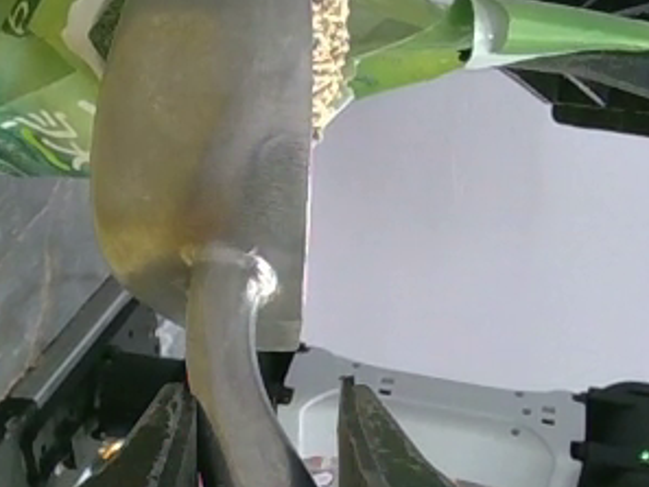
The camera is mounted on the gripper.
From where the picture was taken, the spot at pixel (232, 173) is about 162 millimeters away.
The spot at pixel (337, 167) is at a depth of 899 millimeters.
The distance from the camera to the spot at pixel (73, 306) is 647 millimeters.
